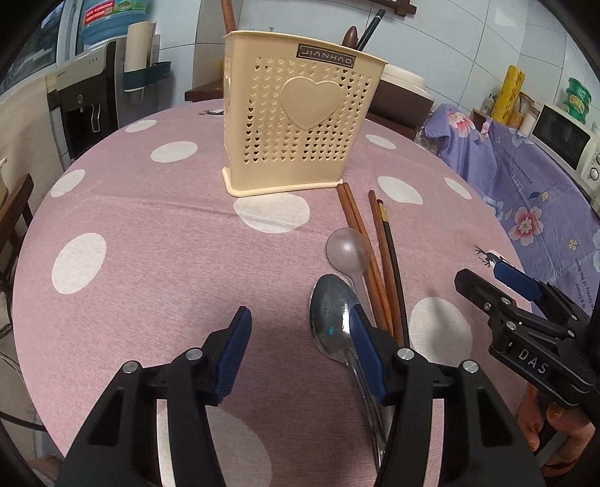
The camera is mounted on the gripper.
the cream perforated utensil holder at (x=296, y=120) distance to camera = 174 millimetres.
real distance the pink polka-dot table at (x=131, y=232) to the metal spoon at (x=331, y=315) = 178 millimetres.
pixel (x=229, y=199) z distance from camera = 210 millimetres.
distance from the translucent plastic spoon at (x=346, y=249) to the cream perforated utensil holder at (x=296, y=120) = 117 millimetres.
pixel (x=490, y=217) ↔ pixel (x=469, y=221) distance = 104 millimetres.
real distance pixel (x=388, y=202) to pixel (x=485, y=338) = 187 millimetres.
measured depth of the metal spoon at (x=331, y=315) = 129 millimetres.
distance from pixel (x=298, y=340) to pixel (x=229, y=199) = 146 millimetres.
